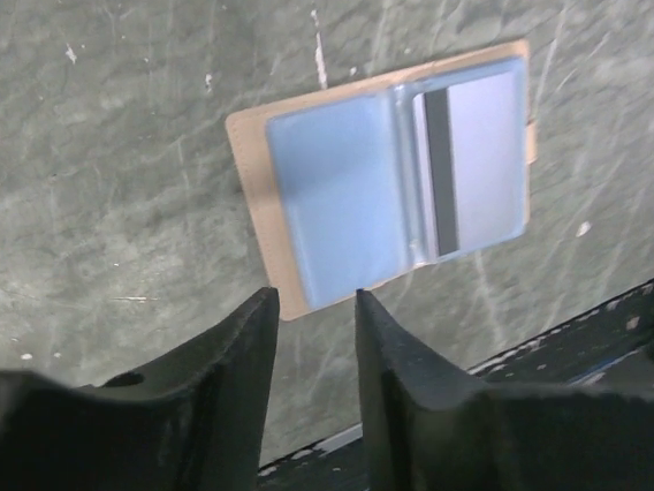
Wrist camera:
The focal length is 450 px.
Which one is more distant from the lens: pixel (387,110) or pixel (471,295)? Pixel (471,295).
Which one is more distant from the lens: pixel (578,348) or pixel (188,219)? Pixel (578,348).
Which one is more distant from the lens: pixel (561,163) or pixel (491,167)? Pixel (561,163).
